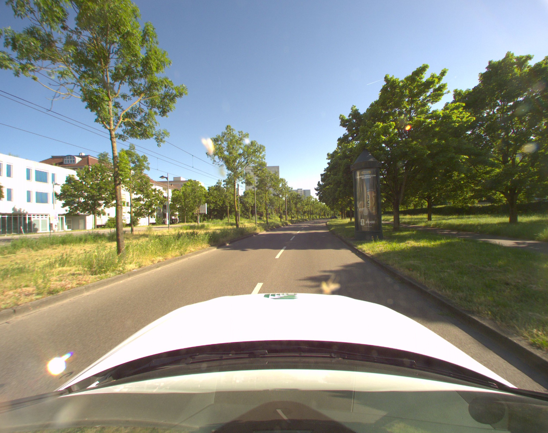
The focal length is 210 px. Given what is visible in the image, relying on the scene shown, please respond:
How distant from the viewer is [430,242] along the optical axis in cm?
857

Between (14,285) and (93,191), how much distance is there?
32.4m

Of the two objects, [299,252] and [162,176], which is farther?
[162,176]

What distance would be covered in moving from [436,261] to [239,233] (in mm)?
11606

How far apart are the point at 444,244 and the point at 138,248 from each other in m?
11.2

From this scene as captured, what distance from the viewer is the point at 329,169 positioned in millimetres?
16891

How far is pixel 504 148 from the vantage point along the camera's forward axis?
16985 millimetres

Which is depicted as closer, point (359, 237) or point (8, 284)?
point (8, 284)

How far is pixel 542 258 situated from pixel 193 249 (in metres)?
10.7

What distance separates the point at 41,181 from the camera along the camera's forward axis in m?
32.5

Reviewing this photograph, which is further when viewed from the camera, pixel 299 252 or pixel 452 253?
pixel 299 252

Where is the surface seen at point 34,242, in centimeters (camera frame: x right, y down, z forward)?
(-1239, 136, 1043)

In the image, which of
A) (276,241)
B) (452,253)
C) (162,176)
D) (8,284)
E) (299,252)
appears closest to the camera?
(8,284)

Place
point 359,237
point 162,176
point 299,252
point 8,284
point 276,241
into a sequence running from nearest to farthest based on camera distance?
point 8,284 < point 299,252 < point 359,237 < point 276,241 < point 162,176

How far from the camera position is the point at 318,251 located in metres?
8.96

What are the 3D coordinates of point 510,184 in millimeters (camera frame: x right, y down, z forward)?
(15424, -2052, 13612)

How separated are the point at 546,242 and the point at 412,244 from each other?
5.42 meters

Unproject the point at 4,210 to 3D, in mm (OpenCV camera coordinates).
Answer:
(-37253, -596, 27983)

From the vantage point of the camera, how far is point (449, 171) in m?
16.8

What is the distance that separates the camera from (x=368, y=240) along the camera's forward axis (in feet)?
34.3

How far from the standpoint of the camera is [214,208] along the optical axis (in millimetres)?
61880

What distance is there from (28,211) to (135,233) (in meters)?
27.9

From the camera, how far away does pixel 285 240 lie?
13676 mm
